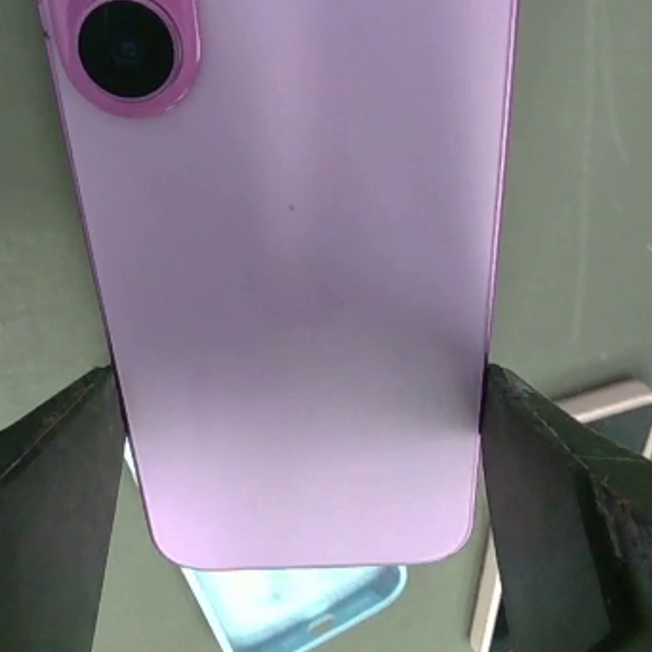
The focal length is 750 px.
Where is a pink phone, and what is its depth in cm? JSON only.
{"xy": [281, 14], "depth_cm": 10.6}
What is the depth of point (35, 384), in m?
0.199
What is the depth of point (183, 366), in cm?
13.7
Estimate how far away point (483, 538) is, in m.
0.327
